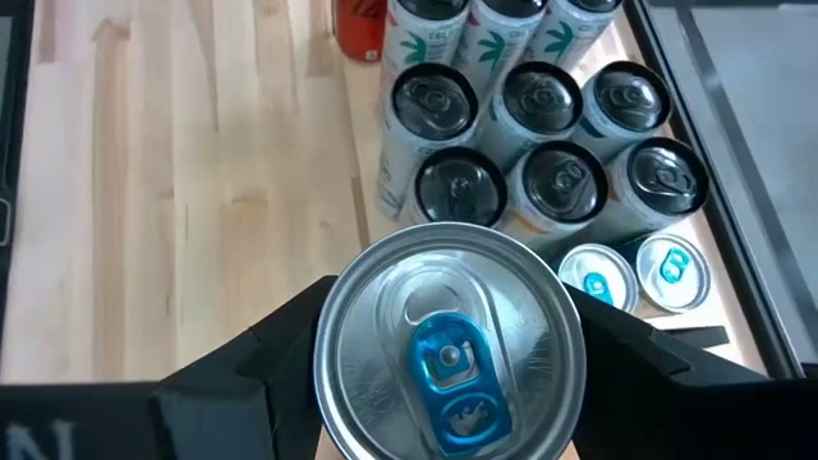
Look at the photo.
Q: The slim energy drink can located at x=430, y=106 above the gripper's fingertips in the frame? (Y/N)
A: Y.
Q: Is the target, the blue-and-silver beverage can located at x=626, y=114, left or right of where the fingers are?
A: Right.
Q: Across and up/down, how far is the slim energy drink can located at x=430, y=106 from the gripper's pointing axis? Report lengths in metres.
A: 0.004 metres to the right; 0.037 metres up.
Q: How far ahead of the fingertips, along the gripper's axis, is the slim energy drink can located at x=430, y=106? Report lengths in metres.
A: 0.162 metres.
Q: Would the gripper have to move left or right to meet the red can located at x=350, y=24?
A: Left.
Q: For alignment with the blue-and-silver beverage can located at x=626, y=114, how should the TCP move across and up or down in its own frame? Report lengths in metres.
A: 0.132 metres to the right; 0.031 metres up.
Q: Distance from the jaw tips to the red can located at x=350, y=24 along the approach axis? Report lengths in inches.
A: 13.3 inches.
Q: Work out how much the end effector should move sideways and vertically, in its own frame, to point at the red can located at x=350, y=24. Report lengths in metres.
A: 0.062 metres to the left; 0.098 metres up.
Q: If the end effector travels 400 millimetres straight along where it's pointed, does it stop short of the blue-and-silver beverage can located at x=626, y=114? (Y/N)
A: N.
